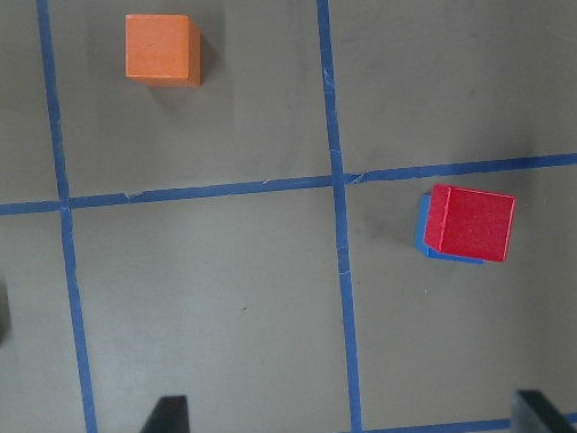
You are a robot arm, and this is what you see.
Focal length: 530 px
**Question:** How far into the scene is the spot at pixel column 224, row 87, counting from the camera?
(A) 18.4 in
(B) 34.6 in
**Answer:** A

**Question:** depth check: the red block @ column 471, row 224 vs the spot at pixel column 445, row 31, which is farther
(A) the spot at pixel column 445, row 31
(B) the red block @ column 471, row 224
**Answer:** A

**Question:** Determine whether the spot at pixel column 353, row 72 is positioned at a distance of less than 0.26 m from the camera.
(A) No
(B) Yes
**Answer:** A

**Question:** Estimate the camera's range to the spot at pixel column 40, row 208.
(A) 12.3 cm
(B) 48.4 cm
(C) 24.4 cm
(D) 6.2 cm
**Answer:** B

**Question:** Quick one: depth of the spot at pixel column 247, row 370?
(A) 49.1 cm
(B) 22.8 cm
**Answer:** A

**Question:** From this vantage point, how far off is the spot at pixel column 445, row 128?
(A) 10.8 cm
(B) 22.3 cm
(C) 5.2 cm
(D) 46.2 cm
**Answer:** D

